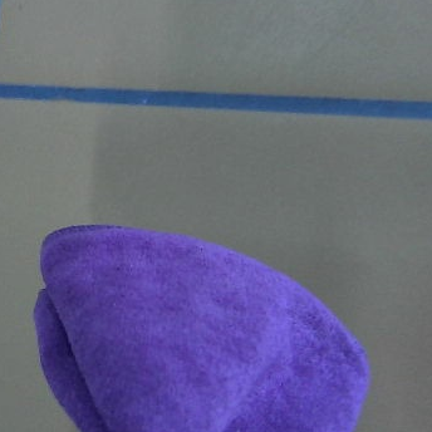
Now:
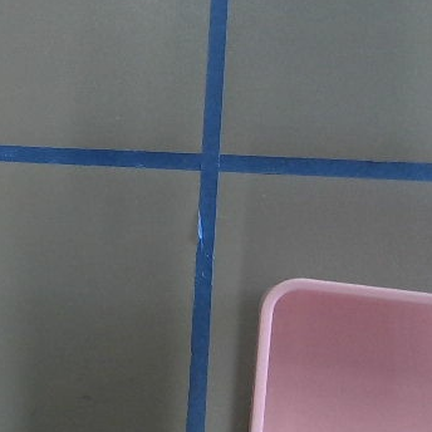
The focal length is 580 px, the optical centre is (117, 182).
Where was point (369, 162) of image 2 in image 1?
out of view
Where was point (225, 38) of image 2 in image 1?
out of view
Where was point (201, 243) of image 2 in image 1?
out of view
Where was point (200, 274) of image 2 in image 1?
out of view
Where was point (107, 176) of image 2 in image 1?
out of view
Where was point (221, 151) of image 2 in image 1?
out of view
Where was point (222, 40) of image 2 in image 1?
out of view
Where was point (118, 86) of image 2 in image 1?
out of view
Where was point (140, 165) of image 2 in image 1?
out of view
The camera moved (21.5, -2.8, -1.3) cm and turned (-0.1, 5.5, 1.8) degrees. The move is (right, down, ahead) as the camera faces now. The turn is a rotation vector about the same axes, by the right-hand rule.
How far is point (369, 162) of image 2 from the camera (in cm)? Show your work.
Match in image 1: out of view, so can't triangulate
Depth by eye ≈ 32.5 cm
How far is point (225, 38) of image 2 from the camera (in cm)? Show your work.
Match in image 1: out of view, so can't triangulate
Depth by eye ≈ 34.4 cm
